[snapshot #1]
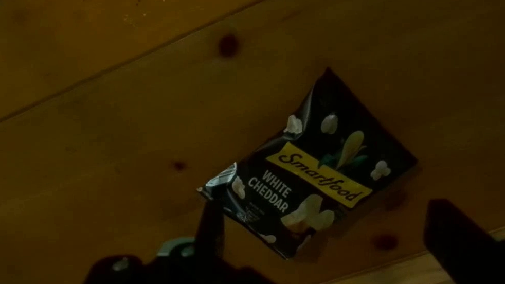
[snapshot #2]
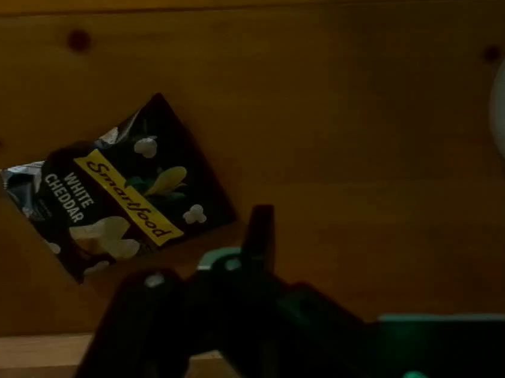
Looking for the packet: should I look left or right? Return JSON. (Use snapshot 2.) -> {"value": "left"}
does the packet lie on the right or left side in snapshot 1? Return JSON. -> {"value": "right"}
